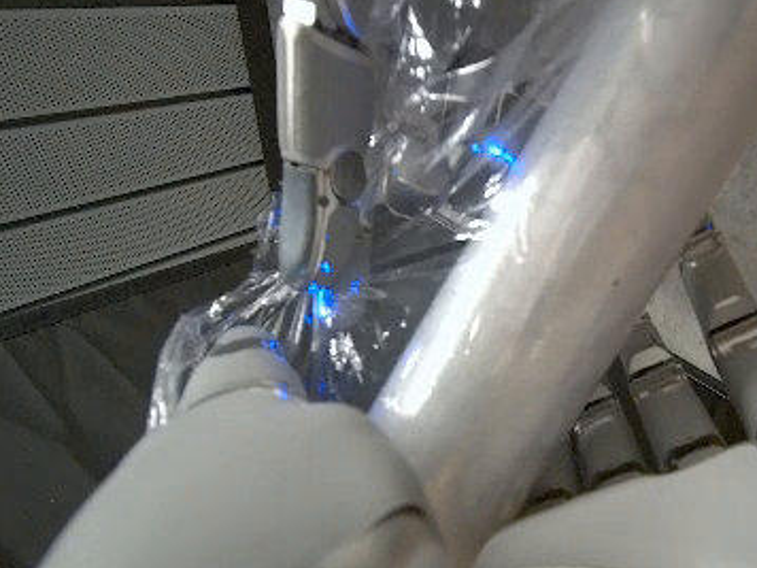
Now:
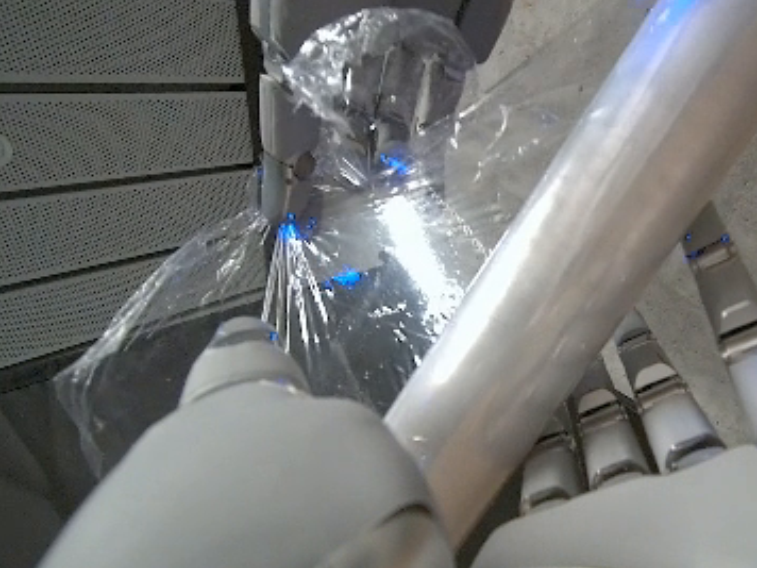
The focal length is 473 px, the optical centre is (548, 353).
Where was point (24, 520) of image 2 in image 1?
[44, 468]
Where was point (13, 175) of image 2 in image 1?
[0, 103]
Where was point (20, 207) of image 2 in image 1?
[12, 138]
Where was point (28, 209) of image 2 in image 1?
[21, 140]
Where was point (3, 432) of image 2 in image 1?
[15, 379]
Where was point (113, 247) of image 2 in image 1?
[113, 181]
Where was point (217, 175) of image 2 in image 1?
[214, 100]
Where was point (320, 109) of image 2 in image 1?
moved
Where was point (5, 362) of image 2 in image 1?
[19, 301]
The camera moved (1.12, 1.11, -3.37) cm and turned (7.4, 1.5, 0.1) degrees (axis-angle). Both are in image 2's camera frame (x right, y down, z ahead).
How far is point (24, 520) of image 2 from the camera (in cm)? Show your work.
Same point in image 1: (44, 468)
Lens distortion: small, but non-square pixels can throw off triangulation
Depth ≈ 48.0 cm
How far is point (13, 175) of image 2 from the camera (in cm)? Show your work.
Same point in image 1: (0, 103)
Lens distortion: small, but non-square pixels can throw off triangulation
Depth ≈ 99.7 cm
